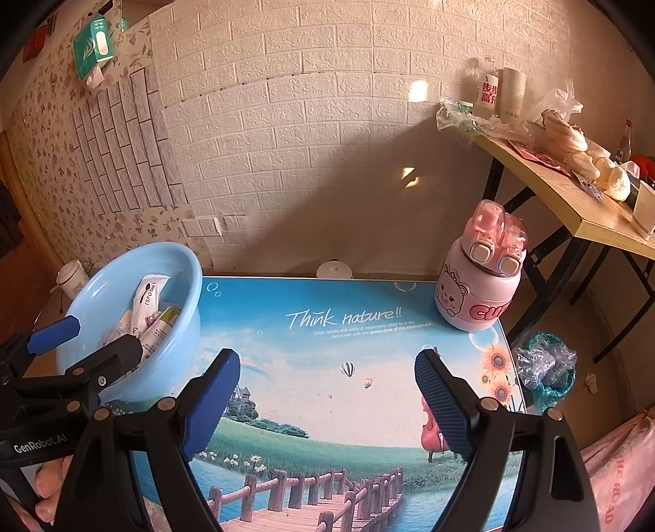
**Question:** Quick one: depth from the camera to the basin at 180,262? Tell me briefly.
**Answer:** Approximately 0.312 m.

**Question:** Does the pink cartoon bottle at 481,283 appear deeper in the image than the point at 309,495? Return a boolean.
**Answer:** True

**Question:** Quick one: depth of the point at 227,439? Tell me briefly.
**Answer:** It's 0.210 m away.

